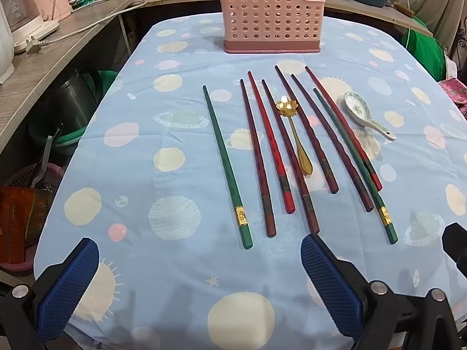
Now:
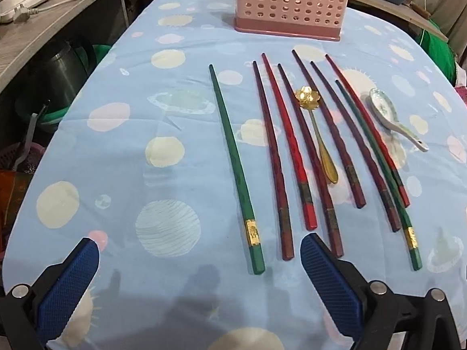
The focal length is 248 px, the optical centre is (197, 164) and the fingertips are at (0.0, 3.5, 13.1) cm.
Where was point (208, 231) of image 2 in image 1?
[207, 218]
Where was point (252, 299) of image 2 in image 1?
[244, 268]
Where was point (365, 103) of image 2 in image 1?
[341, 106]
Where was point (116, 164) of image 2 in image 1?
[130, 172]
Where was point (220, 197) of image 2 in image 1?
[215, 191]
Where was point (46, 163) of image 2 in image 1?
[69, 175]
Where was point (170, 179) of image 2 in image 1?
[174, 180]
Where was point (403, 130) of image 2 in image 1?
[374, 125]
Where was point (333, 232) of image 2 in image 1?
[309, 213]
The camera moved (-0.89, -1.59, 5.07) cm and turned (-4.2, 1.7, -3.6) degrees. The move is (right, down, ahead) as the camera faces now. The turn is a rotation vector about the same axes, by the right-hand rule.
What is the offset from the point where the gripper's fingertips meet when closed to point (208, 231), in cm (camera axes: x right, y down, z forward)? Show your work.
Match in image 1: (207, 218)
Lens distortion: small
Without the rotation = (207, 218) rotated by (4.2, -1.7, 3.6) degrees = (197, 199)
Disparity in y = 199 - 231 = -32 px
Pixels from centre = 199 - 164 = 35 px
Depth = (focal length * move down - pixels from centre * move ahead) / disparity = (248 * (-1.59) - 35 * 5.07) / (-32) = (-394.32 - 177.45) / (-32) = -571.77 / (-32) = 17.9 cm
Right of the camera = (x - centre x) * depth / focal length = (208 - 197) * 17.9 / 248 = 0.8 cm
Down from the camera = (y - centre y) * depth / focal length = (231 - 164) * 17.9 / 248 = 4.8 cm
From the fingertips = (right, down, depth) - fingertips = (0.8, 4.8, 17.9) - (0.0, 3.5, 13.1) = (0.8, 1.3, 4.8) cm
Between the fingers? no
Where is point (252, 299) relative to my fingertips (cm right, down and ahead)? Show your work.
Match in image 1: (244, 268)
Lens distortion: too large to triangulate
Depth ≈ 14.5 cm
Right of the camera ≈ 3.7 cm
Down from the camera ≈ 9.0 cm
From the fingertips = (right, down, depth) - fingertips = (3.7, 9.0, 14.5) - (0.0, 3.5, 13.1) = (3.7, 5.5, 1.4) cm
Between the fingers? no
